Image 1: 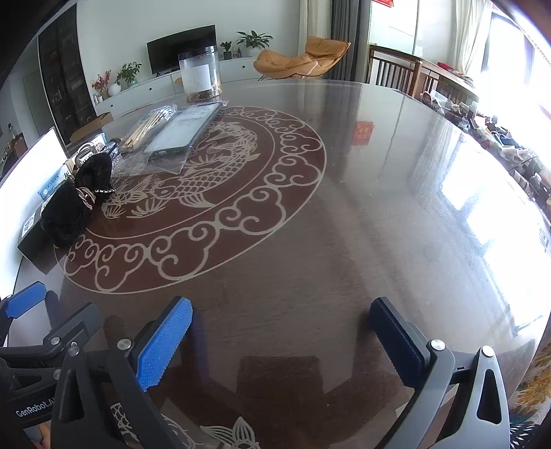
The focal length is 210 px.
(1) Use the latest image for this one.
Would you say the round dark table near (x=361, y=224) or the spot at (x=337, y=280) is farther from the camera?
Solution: The round dark table near (x=361, y=224)
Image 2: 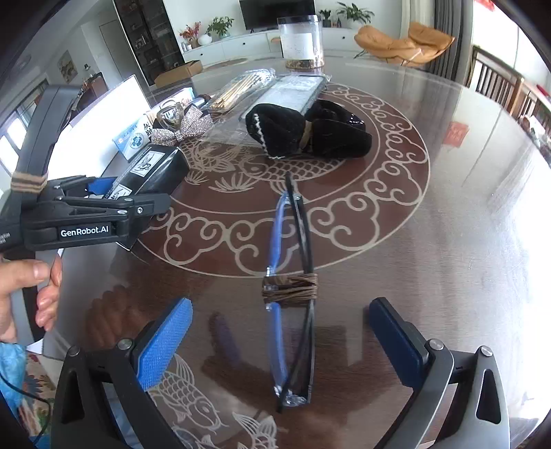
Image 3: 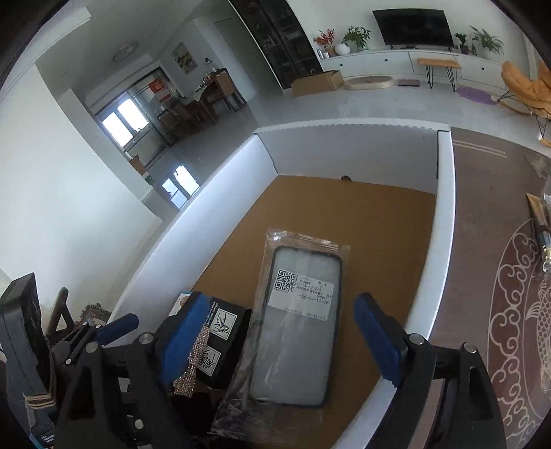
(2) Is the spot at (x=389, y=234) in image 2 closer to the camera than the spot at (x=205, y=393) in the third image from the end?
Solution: No
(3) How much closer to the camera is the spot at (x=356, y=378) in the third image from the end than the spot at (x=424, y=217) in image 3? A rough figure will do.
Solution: 120 mm
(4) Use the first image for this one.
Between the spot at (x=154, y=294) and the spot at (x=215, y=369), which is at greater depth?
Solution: The spot at (x=154, y=294)
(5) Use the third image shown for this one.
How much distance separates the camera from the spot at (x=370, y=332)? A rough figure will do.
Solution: 85 mm
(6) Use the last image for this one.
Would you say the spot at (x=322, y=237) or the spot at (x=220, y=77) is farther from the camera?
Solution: The spot at (x=220, y=77)
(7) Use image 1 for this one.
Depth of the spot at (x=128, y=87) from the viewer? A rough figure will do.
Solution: 1727 mm
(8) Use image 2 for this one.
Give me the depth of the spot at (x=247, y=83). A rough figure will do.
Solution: 262 mm
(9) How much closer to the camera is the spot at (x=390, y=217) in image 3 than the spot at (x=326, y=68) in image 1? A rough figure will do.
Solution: 1250 mm
